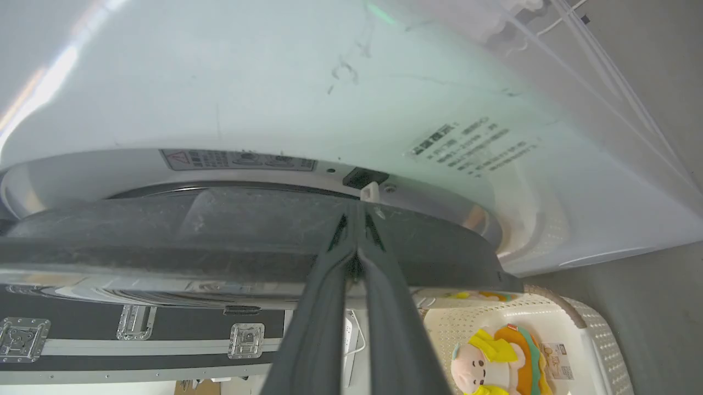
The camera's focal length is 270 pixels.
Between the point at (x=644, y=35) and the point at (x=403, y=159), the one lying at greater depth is the point at (x=644, y=35).
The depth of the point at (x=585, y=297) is 41.6 cm.
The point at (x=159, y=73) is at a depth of 6.8 cm.
